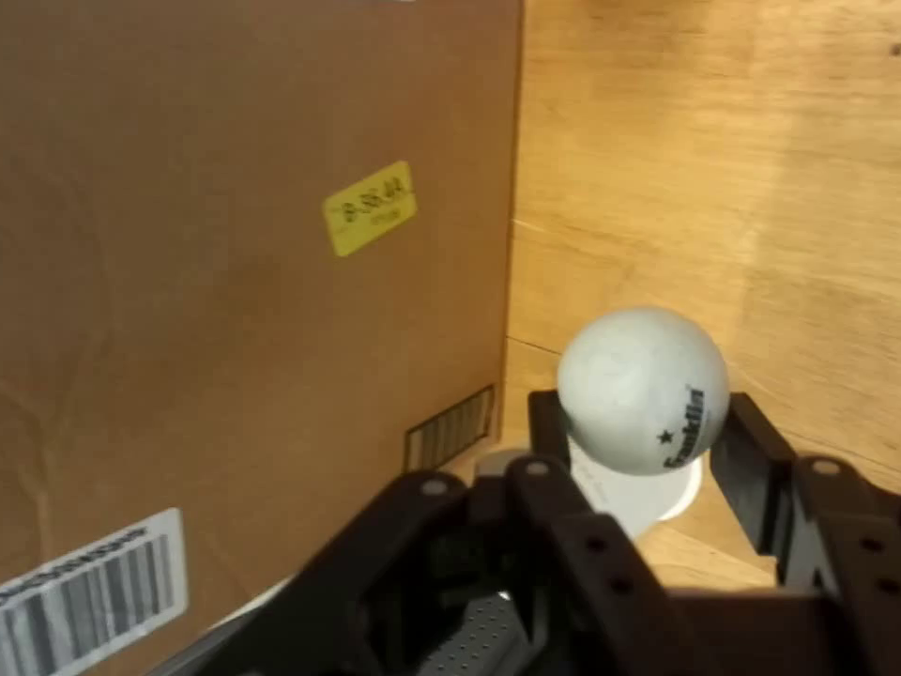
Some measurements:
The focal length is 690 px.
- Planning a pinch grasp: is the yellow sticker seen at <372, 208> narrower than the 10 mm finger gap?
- No.
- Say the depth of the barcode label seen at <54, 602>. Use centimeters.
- 22.6 cm.
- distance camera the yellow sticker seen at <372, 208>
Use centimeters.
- 28.7 cm.
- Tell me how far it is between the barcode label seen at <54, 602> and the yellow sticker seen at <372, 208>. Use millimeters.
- 179 mm.
